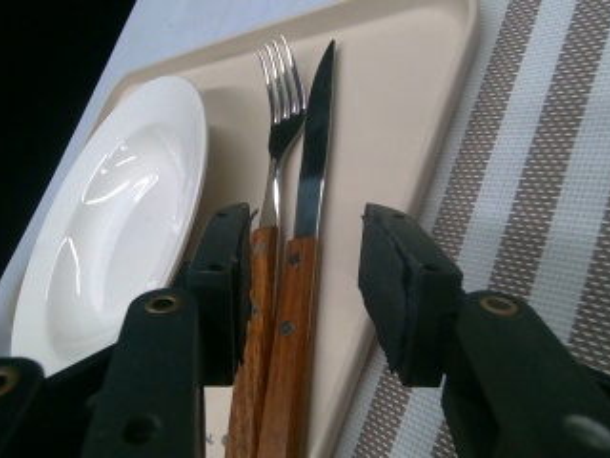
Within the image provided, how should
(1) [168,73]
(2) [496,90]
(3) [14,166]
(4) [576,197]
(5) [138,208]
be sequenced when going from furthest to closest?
(3) [14,166]
(1) [168,73]
(5) [138,208]
(2) [496,90]
(4) [576,197]

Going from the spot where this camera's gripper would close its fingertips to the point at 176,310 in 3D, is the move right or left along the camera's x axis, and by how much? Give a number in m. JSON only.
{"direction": "left", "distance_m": 0.022}

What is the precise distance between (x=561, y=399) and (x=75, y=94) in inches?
25.85

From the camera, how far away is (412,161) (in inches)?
6.12

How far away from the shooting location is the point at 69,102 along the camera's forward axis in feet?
1.83

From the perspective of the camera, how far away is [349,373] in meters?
0.14

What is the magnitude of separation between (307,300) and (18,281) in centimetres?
42.7

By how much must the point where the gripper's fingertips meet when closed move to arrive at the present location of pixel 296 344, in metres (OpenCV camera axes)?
(-0.004, 0.035, 0.036)

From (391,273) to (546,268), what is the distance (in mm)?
61

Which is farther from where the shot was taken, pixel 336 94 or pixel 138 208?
pixel 138 208

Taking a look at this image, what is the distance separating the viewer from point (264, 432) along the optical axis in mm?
142

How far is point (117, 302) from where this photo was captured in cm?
26.6

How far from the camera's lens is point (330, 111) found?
190mm

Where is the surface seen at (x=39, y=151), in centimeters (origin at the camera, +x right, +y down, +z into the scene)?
(-36.3, -10.5, 53.6)

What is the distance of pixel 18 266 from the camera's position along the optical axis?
1.500ft

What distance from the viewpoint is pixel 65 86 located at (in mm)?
552

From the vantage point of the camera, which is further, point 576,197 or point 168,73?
point 168,73

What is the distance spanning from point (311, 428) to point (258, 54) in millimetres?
209

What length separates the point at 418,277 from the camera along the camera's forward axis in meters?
0.07

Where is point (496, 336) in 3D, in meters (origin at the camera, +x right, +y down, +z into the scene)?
(0.029, 0.017, 0.066)

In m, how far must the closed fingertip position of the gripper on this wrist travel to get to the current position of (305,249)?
0.05

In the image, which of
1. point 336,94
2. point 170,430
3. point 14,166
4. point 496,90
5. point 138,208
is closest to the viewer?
point 170,430

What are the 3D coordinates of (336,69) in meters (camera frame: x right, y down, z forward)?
(0.015, -0.077, 0.202)

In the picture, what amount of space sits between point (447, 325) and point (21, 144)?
617mm

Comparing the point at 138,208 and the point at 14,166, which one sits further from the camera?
the point at 14,166

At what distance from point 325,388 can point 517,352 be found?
0.09m

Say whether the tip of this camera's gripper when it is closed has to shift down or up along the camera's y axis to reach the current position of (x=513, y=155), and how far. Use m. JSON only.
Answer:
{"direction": "up", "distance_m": 0.030}
